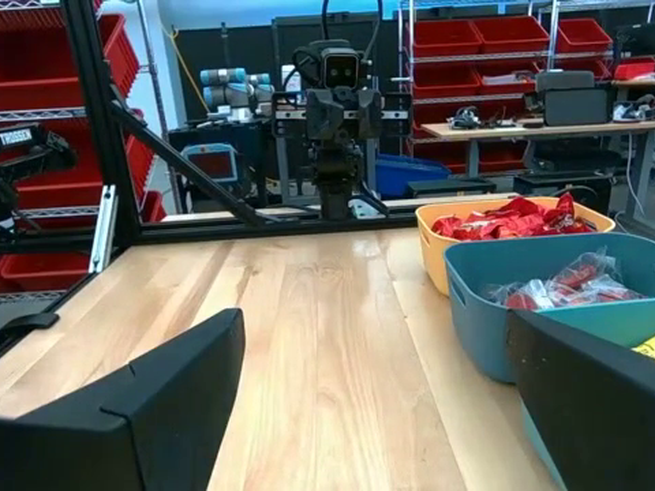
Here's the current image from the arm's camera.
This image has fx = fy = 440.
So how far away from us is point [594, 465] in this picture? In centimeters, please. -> 7.4 cm
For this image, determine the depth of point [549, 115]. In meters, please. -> 2.744 m
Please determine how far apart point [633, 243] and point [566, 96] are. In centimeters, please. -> 272.7 cm
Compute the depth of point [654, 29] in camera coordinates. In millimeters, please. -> 3184 mm
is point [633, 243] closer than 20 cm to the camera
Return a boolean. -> false
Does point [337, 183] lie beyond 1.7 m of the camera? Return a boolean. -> false
